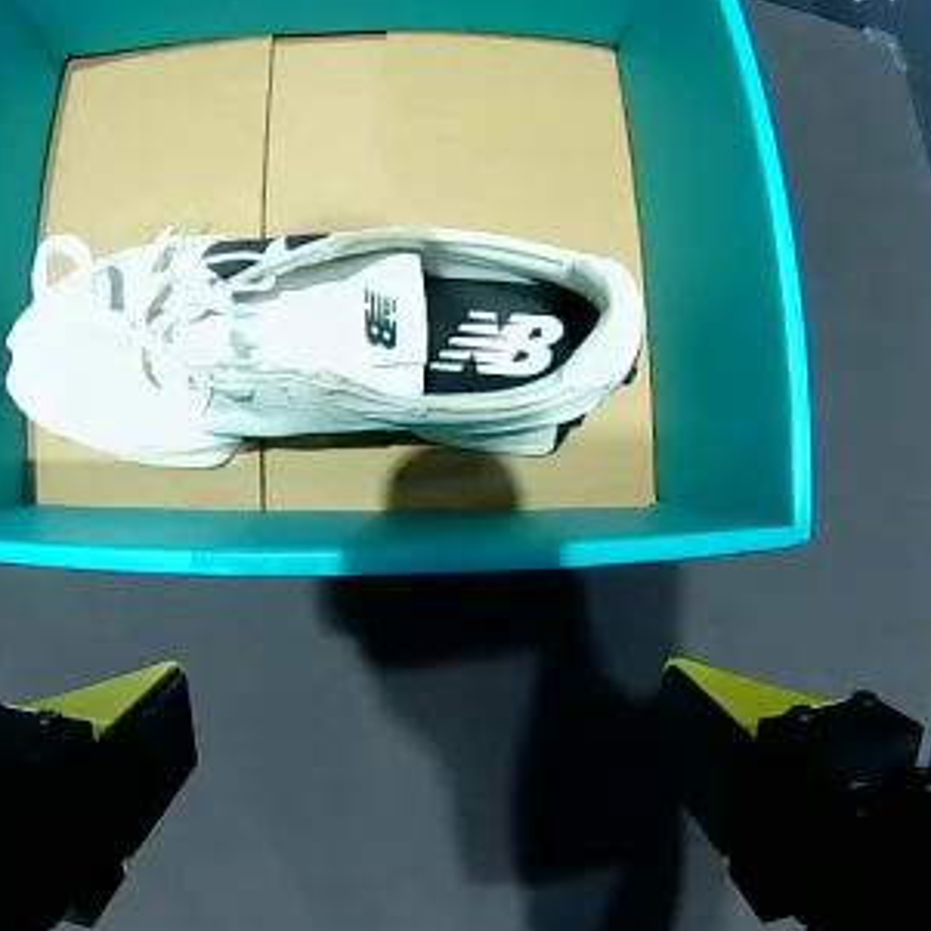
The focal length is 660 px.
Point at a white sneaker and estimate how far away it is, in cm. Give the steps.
Pixel: (174, 347)
Opposite edges: (323, 237), (326, 435)
Size in the image = √((326 - 323)² + (435 - 237)²) = 198 px
Real size ≈ 7.5 cm
Depth = focal length · real size / size in the image = 660 · 7.5 / 198 = 25.0 cm
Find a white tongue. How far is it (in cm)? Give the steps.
Pixel: (344, 317)
Opposite edges: (245, 324), (425, 324)
Size in the image = 425 - 245 = 180 px
Real size ≈ 6.8 cm
Depth = focal length · real size / size in the image = 660 · 6.8 / 180 = 24.9 cm
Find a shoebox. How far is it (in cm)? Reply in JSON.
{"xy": [304, 51], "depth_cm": 33.9}
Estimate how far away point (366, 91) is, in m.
0.341
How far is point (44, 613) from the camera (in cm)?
32.9
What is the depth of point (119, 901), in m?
0.324
